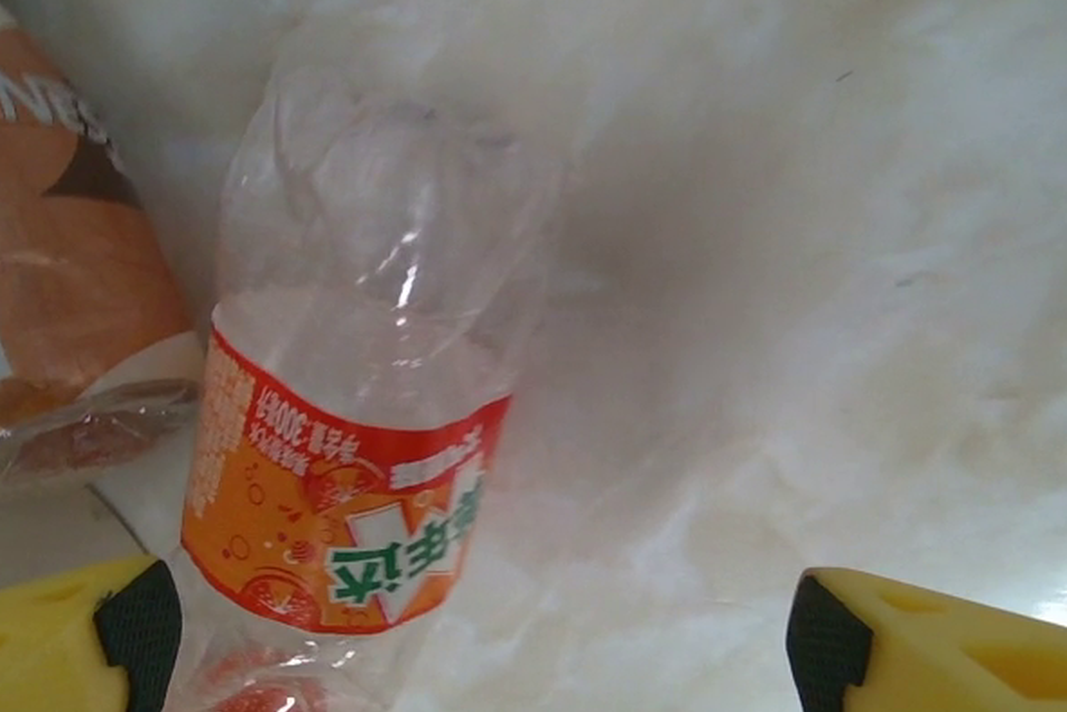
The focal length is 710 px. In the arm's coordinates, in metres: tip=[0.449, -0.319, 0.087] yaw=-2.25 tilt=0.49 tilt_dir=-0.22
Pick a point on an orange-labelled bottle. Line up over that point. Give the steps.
Orange-labelled bottle: pixel (354, 496)
Where the gripper would land: (550, 488)
Offset right in the picture ≈ -0.023 m
Offset up in the picture ≈ 0.010 m
Picture right, in the arm's axes = (cos(yaw), sin(yaw)) = (cos(-2.25), sin(-2.25)) = (-0.628, -0.778)
Picture up, in the arm's axes = (-sin(yaw), cos(yaw)) = (0.778, -0.628)
Move = offset right × picture right + offset up × picture up = -0.023 × (-0.628, -0.778) + 0.010 × (0.778, -0.628) = (0.022, 0.012) m
Goal = tip + move = (0.449, -0.319) + (0.022, 0.012) = (0.471, -0.307) m
Length of the move = √(0.022² + 0.012²) = 0.025 m
Lined up before the move (within 0.02 m)? 0.025 ≥ 0.02, so no
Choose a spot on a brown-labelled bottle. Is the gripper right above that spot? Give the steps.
Brown-labelled bottle: pixel (20, 261)
Where the gripper would land: (550, 488)
Offset right in the picture ≈ -0.091 m
Offset up in the picture ≈ 0.047 m
Picture right, in the arm's axes = (cos(yaw), sin(yaw)) = (cos(-2.25), sin(-2.25)) = (-0.628, -0.778)
Picture up, in the arm's axes = (-sin(yaw), cos(yaw)) = (0.778, -0.628)
Move = offset right × picture right + offset up × picture up = -0.091 × (-0.628, -0.778) + 0.047 × (0.778, -0.628) = (0.094, 0.041) m
Goal = tip + move = (0.449, -0.319) + (0.094, 0.041) = (0.543, -0.278) m
Length of the move = √(0.094² + 0.041²) = 0.103 m
Lined up (within 0.02 m)? 0.103 ≥ 0.02, so no
